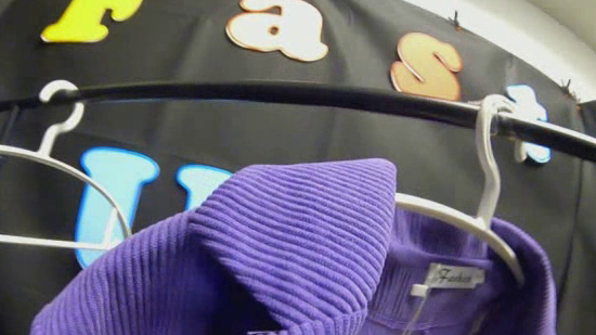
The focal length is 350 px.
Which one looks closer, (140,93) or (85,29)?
(140,93)

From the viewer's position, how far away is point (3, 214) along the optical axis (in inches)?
21.80

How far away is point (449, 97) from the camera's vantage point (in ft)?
2.706

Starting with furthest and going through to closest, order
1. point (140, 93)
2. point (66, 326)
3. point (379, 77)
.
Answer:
point (379, 77) > point (140, 93) > point (66, 326)

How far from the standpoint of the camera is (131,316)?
0.100 m

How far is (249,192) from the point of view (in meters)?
0.116

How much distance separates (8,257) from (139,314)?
69.0 cm

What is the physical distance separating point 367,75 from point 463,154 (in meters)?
0.304

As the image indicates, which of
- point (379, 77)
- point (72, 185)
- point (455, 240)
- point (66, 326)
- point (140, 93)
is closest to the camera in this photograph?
point (66, 326)

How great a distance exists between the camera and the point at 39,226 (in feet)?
1.855

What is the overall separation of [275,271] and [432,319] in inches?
5.86

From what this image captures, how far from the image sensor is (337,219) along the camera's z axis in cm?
11.1

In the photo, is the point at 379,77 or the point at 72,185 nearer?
the point at 72,185

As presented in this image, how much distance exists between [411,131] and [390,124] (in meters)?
0.053

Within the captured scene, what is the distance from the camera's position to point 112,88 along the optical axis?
26.4 cm

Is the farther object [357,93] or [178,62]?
[178,62]

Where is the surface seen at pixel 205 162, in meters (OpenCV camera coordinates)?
(-0.178, -0.014, 0.656)

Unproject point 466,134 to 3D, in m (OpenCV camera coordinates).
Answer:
(0.426, -0.110, 0.801)

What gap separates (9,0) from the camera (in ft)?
2.249

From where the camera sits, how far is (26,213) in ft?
1.860

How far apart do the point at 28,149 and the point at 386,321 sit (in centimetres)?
77.3

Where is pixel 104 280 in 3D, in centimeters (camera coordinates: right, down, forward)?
(-6.9, 4.5, 10.3)

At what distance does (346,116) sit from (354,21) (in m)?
0.332
